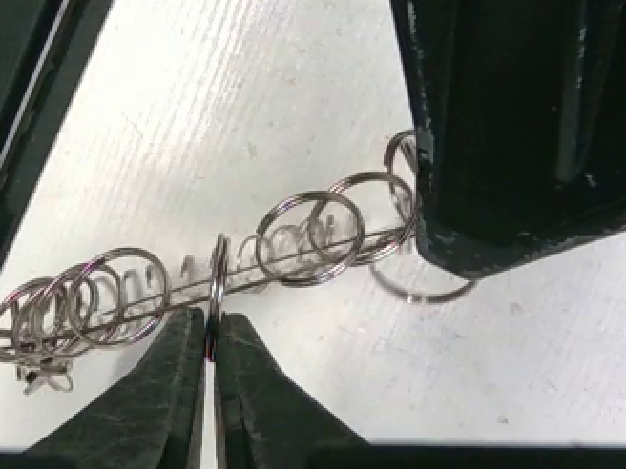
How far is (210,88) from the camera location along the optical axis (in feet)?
0.966

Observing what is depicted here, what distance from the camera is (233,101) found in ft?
0.967

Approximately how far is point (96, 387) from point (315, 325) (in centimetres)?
9.3

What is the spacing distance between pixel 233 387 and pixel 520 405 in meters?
0.220

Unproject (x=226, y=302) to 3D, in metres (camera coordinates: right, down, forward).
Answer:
(-0.035, 0.027, 0.297)

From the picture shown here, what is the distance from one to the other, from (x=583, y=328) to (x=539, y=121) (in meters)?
0.210

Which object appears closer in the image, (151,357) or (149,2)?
(151,357)

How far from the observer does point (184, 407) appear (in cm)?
9.7

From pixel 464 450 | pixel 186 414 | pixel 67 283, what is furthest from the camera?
pixel 67 283

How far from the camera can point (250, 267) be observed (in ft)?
0.969

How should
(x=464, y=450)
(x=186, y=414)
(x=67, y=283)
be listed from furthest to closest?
(x=67, y=283) > (x=186, y=414) > (x=464, y=450)

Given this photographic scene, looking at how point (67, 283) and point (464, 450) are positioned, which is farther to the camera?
point (67, 283)

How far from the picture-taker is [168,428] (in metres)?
0.087

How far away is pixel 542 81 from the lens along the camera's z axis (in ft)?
0.338

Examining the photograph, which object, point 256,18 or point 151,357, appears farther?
point 256,18

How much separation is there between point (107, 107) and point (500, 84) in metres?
0.218

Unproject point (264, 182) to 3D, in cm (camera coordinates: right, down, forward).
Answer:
(-2.0, -2.1, 29.5)

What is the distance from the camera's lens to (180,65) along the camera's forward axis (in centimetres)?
29.4

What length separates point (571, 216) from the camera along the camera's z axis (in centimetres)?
11.4

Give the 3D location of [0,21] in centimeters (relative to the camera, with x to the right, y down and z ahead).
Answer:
(-12.7, -8.7, 29.3)

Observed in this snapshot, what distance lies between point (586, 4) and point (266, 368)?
0.063 metres

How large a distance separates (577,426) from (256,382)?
23.0cm

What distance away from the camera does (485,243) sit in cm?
12.7
